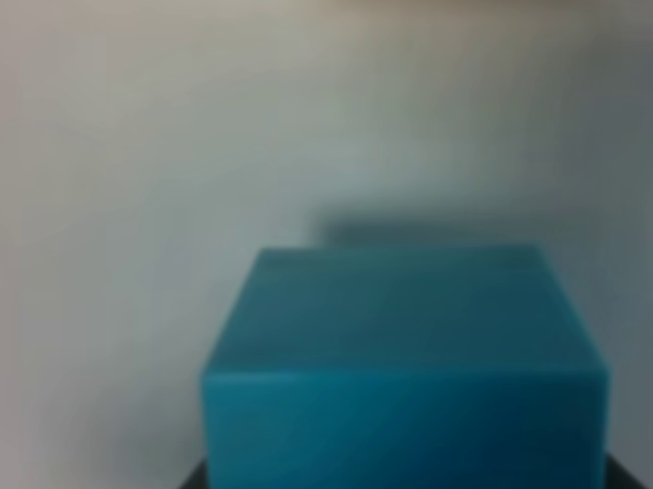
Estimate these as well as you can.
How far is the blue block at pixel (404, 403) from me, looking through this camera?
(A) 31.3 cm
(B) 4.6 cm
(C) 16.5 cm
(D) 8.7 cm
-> (D) 8.7 cm
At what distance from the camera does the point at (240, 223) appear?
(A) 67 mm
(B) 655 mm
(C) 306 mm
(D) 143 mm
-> (D) 143 mm
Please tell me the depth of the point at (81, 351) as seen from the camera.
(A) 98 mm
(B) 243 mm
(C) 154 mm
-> (C) 154 mm
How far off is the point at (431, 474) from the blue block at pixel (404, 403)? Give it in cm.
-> 0.9 cm.
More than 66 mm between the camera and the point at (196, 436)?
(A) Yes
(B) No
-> (A) Yes
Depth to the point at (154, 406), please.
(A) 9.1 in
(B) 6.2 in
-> (B) 6.2 in
